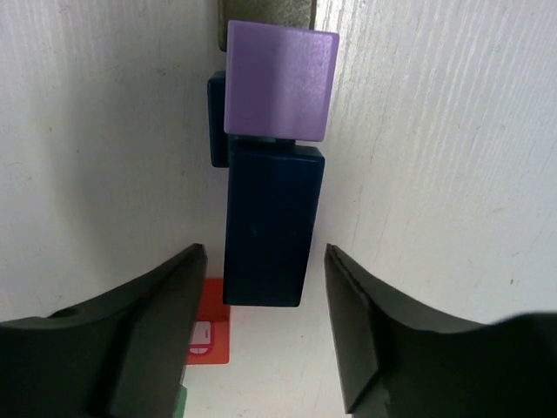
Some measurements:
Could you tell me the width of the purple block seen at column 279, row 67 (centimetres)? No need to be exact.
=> 3 cm.
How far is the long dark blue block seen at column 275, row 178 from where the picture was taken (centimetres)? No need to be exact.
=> 11 cm.
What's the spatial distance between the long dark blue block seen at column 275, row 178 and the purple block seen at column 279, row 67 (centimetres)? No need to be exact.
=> 3 cm.
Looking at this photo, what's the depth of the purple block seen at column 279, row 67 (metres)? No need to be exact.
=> 0.09 m.
